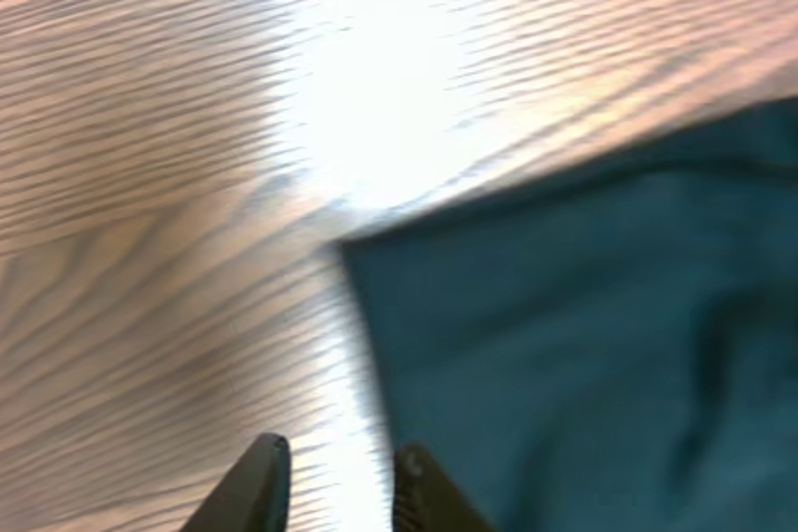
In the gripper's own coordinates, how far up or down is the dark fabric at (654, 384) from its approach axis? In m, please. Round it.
down: 0.11m
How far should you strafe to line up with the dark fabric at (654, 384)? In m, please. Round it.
right: 0.15m
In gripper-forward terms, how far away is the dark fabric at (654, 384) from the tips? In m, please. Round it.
0.16m
